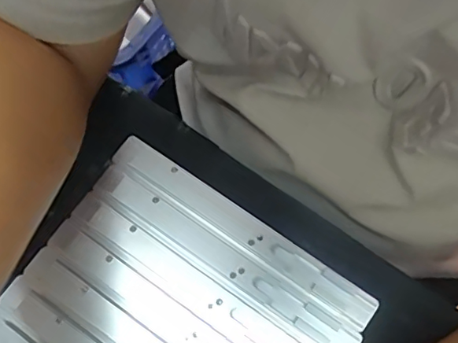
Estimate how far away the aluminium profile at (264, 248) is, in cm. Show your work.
Edge pixels: (120, 148), (369, 320)
Physical size ≈ 21.4 cm
Size in the image = √((369 - 120)² + (320 - 148)²) = 303 px
Focal length ≈ 520 px
Distance = focal length × physical size / size in the image = 520 × 21.4 / 303 = 36.7 cm
